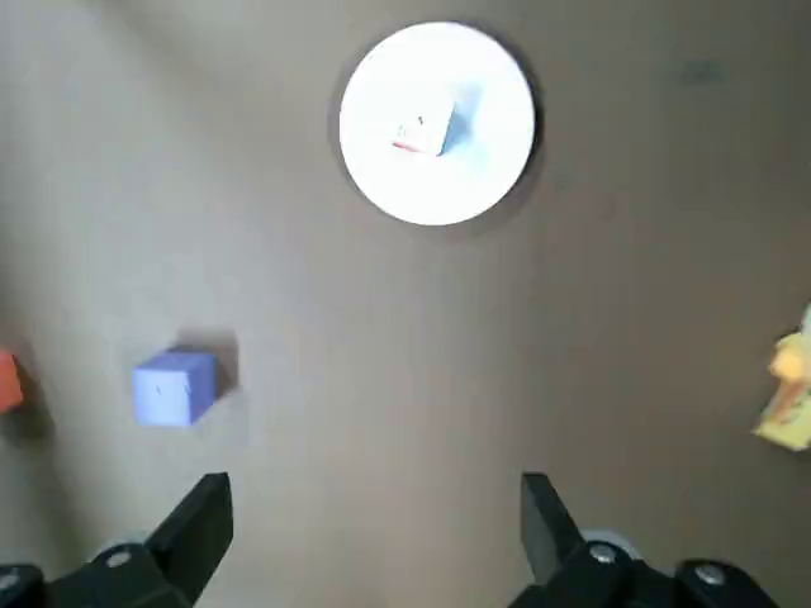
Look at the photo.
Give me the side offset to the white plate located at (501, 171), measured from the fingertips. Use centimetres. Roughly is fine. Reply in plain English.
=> Maybe 10 centimetres right.
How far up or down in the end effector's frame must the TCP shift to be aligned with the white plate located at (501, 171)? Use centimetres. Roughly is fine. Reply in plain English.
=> It's 15 centimetres up in the gripper's frame.
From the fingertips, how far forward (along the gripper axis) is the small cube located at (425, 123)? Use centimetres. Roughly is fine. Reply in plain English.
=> Roughly 30 centimetres ahead of the tips.
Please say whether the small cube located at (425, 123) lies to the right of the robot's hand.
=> yep
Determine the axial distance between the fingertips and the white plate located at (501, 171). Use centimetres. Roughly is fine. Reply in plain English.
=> Something like 34 centimetres.
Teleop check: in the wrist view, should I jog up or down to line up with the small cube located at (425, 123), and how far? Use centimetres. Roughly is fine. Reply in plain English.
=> 18 centimetres up relative to the gripper axis.
